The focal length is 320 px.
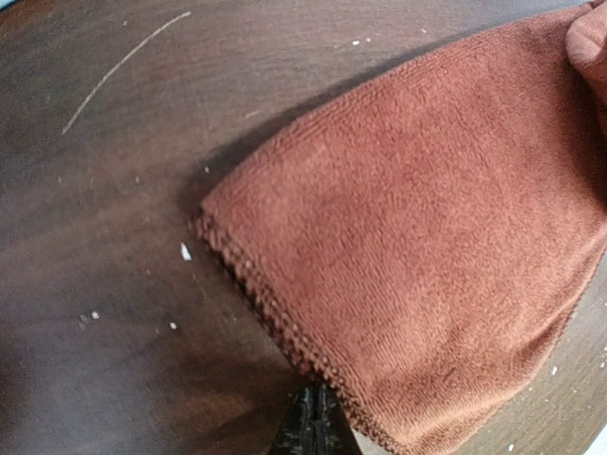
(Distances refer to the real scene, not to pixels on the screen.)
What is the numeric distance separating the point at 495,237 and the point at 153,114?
0.128 meters

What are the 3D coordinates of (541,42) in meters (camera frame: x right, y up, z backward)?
(0.129, 0.110, -0.124)

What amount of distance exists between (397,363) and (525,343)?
70 mm

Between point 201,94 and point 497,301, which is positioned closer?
point 201,94

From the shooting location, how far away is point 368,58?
0.323 ft

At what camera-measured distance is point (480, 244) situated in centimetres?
10.9

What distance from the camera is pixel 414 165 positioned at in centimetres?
10.1

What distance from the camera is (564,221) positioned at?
124 millimetres

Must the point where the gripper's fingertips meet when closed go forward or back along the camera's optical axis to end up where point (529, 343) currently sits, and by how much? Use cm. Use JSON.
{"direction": "forward", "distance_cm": 2.3}

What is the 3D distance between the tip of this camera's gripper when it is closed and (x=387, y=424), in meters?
0.028

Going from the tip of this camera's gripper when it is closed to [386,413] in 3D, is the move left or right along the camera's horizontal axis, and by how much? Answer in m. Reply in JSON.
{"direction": "right", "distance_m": 0.024}

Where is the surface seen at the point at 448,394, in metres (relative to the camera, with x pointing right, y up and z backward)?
(0.050, -0.058, -0.101)

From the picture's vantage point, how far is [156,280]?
82 mm

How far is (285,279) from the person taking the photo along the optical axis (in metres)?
0.089

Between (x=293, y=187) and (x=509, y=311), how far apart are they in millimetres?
101

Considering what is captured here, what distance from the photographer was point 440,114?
104 mm

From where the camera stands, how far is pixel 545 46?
0.125 metres

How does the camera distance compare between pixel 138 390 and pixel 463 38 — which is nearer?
pixel 138 390

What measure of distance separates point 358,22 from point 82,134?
10.0 centimetres

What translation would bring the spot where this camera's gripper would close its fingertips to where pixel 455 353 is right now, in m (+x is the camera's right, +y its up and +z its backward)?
(0.052, 0.011, -0.010)

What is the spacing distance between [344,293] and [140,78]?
9.0 centimetres

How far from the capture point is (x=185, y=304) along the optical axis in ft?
0.278

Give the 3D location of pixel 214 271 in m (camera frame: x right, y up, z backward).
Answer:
(-0.027, -0.010, -0.087)
